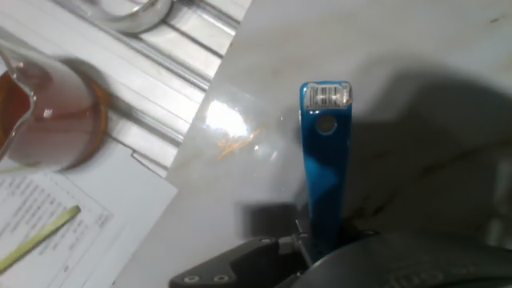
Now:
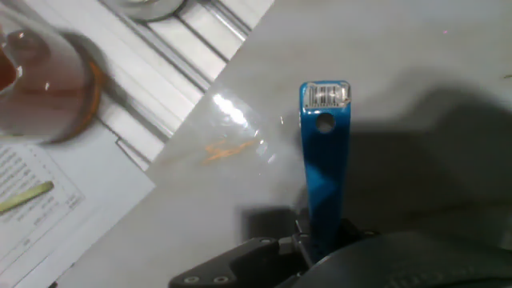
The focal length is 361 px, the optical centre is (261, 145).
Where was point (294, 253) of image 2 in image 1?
on the gripper
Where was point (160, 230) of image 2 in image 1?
out of view
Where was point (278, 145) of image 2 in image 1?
hidden
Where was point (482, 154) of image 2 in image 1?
out of view
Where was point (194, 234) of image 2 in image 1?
out of view
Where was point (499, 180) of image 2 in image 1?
out of view
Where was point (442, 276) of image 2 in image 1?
on the gripper
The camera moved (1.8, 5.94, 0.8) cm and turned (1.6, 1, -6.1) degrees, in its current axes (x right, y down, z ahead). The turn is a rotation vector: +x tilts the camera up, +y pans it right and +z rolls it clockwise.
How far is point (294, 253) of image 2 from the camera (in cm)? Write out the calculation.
Same point in image 1: it moves with the camera, so can't triangulate
Depth ≈ 13.9 cm
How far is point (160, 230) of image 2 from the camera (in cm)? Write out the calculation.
Same point in image 1: out of view, so can't triangulate
Depth ≈ 25.6 cm
